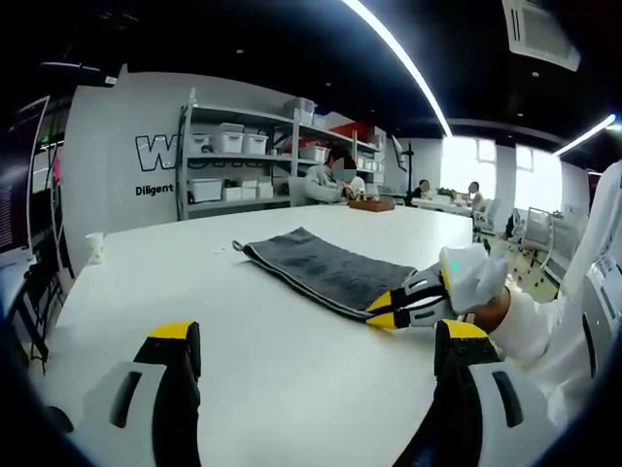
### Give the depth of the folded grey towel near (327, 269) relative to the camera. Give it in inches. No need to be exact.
About 17 inches

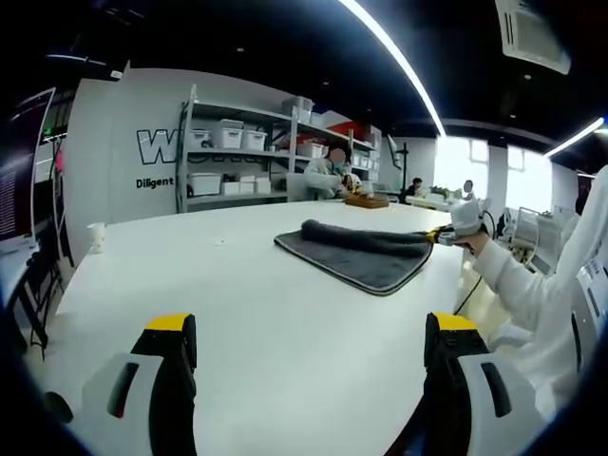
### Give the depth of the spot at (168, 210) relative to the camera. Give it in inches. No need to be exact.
About 86 inches

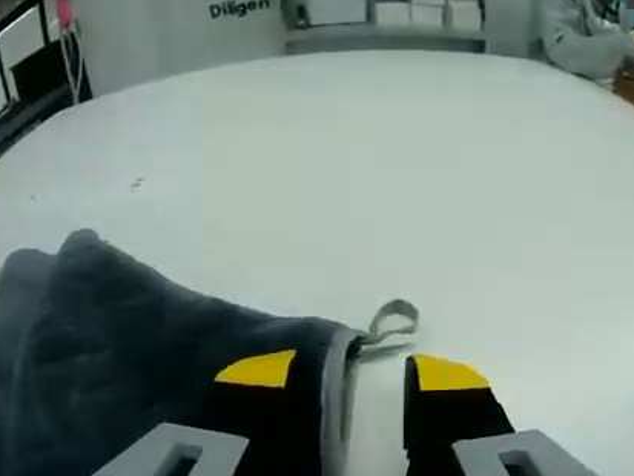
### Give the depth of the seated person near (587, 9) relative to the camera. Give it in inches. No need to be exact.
About 20 inches

